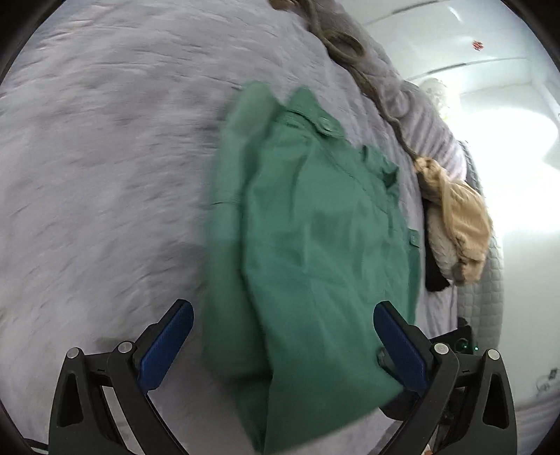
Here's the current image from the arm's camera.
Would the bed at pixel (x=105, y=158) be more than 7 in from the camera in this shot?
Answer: No
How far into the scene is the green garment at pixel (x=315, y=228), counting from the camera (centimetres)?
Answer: Approx. 17.9 cm
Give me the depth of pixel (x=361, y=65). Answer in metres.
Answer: Approx. 0.408 m
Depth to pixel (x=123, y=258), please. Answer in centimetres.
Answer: Approx. 9.6 cm
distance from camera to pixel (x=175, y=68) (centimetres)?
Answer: Approx. 11.8 cm
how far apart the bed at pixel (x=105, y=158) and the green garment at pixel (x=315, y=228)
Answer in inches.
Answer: Approx. 6.5 in
